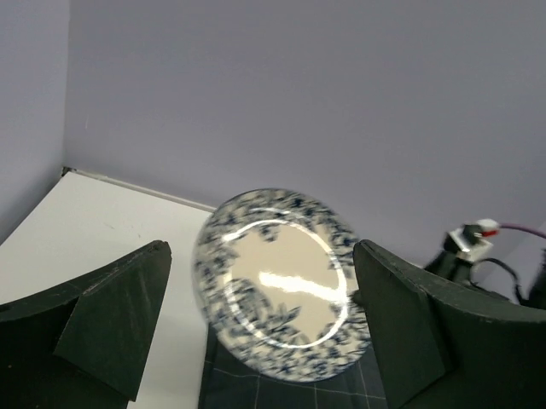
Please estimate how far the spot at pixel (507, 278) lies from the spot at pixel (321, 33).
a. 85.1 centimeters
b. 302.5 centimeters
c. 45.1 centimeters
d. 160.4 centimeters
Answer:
a
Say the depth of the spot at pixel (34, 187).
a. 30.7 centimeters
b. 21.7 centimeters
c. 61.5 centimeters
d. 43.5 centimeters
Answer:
c
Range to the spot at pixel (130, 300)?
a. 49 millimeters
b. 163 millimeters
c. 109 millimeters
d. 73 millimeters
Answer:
c
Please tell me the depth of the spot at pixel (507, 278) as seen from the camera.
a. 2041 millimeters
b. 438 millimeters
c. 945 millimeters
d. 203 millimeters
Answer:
c
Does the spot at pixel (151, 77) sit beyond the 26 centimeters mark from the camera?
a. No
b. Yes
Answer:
b
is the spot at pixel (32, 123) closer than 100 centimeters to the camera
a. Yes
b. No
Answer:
a
